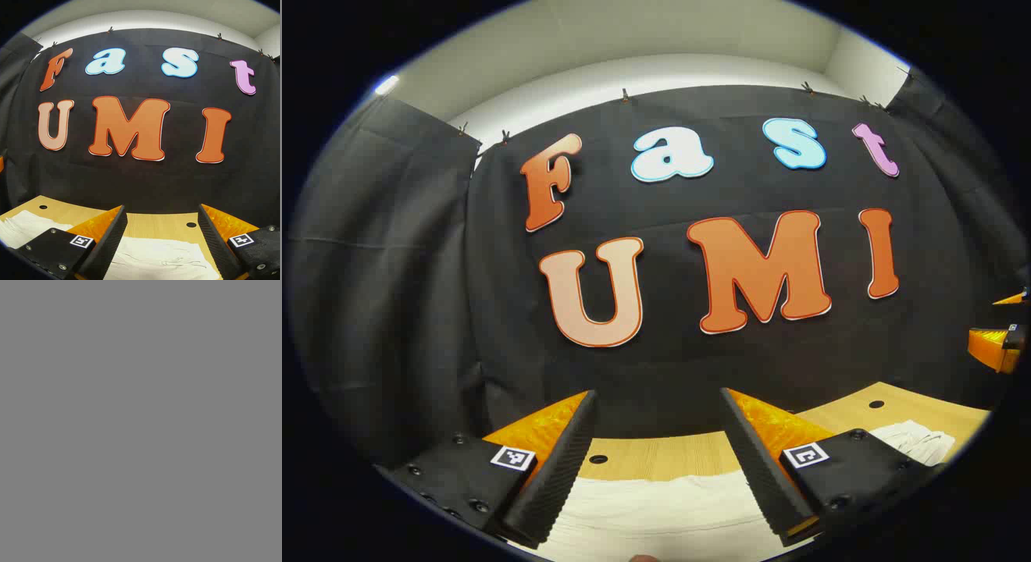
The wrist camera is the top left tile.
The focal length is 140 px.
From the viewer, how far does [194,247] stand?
346 mm

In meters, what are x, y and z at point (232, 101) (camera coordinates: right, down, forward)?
(0.431, -0.221, 0.526)

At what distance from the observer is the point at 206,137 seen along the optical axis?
548 millimetres

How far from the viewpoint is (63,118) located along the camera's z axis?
57.9 cm

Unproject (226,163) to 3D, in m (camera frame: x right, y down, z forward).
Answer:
(0.415, 0.127, 0.561)

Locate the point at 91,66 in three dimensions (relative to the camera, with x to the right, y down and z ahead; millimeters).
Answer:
(-253, -405, 559)

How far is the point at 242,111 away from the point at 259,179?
0.462 metres

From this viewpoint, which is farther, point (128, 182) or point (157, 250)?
point (128, 182)

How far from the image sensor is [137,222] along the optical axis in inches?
23.00

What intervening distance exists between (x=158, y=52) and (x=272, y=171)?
3.187ft

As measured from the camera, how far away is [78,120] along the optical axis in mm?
579

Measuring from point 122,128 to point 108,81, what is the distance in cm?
25.4

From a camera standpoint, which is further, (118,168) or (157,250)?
(118,168)

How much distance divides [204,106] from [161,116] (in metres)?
0.202

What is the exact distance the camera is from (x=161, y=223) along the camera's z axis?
1.880 ft

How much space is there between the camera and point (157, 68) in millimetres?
536

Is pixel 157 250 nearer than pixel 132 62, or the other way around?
pixel 157 250

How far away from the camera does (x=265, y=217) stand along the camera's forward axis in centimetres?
42.9

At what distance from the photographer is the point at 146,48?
532mm

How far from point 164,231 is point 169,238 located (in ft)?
0.221

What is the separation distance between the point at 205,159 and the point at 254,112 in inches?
16.01
